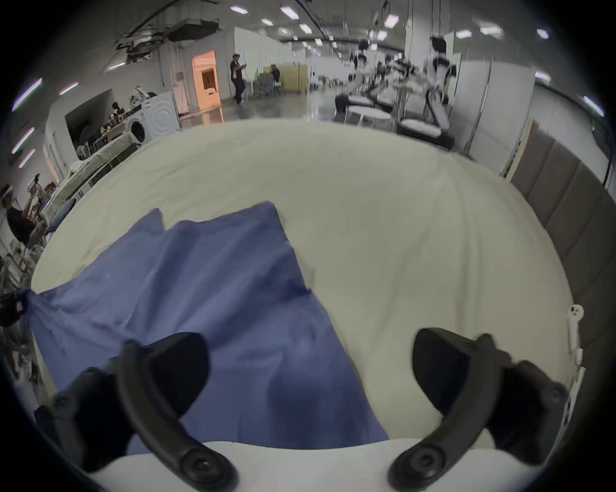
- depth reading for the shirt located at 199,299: 15.6 cm
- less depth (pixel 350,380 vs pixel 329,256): Pixel 350,380
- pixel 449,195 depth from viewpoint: 29.9 cm
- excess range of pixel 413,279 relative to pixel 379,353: 4.6 cm
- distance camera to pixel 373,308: 15.7 cm
